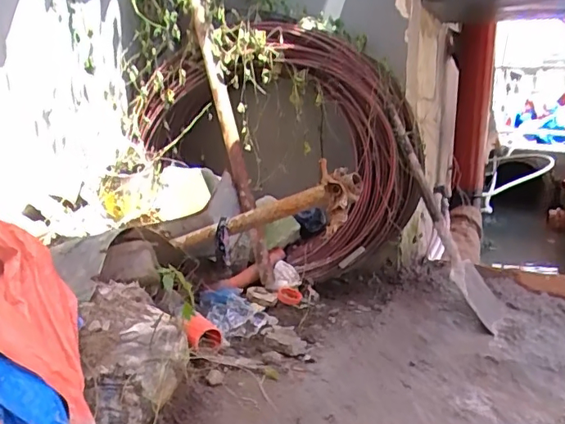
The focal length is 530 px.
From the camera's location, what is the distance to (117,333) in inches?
40.45

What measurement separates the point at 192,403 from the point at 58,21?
0.984m

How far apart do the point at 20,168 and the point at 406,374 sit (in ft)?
3.740

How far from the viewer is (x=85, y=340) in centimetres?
100.6

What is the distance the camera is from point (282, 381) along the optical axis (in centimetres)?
128.4

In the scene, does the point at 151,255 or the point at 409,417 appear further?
the point at 151,255

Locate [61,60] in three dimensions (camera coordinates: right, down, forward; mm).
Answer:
(-592, -407, 1417)

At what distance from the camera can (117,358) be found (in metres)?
1.008

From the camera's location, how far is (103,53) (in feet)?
5.014

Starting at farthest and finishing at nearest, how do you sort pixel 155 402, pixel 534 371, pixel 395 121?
pixel 395 121, pixel 534 371, pixel 155 402

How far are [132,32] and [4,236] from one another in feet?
2.426

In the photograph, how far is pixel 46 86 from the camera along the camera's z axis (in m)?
1.426

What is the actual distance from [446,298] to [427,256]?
302 millimetres

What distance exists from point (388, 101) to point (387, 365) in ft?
2.435

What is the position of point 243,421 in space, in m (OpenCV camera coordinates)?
(-0.083, 0.444, 1.121)

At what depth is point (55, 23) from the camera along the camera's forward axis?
1334 millimetres

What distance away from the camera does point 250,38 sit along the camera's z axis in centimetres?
139.2

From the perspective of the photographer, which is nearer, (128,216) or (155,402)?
(155,402)

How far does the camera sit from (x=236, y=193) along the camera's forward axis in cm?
160.7

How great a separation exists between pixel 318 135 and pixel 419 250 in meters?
0.621

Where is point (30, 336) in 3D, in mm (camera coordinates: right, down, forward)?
(-442, 218, 929)

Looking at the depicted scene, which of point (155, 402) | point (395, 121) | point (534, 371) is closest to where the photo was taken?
point (155, 402)

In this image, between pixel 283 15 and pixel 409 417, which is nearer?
pixel 409 417
